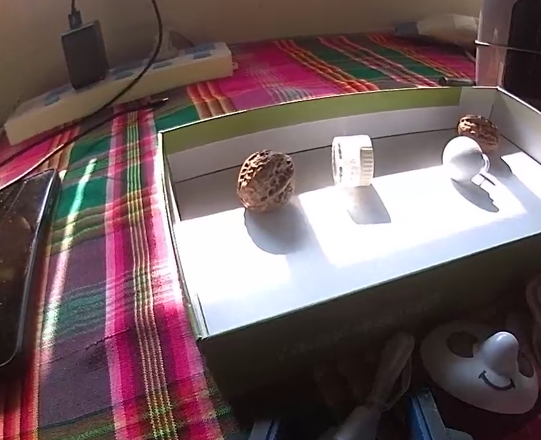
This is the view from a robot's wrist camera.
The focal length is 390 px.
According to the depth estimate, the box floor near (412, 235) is 179 mm from the camera.
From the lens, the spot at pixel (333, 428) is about 104 mm away.
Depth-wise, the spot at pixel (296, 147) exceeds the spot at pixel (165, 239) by 46 mm.
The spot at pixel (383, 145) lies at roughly 246 mm from the camera.
